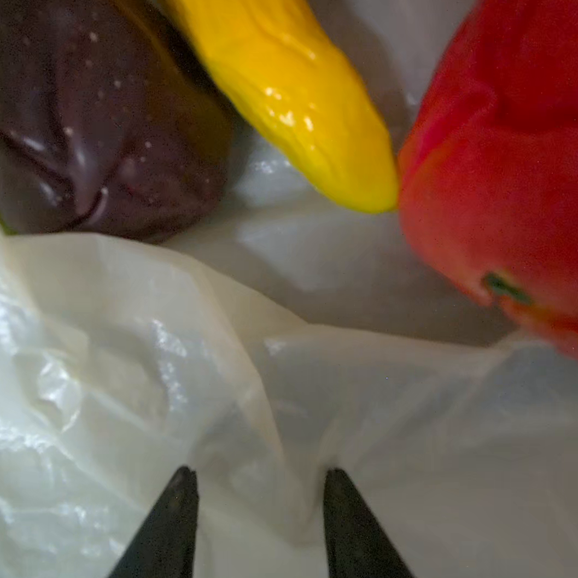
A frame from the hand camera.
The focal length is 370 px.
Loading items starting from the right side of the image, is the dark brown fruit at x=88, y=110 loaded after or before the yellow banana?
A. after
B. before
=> A. after
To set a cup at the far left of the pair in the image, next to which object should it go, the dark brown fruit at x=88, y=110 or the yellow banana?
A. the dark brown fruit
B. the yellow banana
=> A. the dark brown fruit
